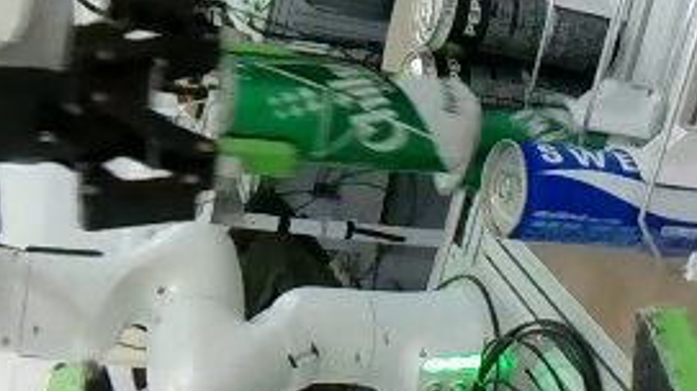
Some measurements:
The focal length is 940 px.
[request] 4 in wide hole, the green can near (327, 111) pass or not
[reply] yes
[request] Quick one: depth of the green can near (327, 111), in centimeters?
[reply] Its depth is about 46.1 cm.
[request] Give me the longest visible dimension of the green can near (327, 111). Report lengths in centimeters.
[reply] Around 13.9 cm, longest side.
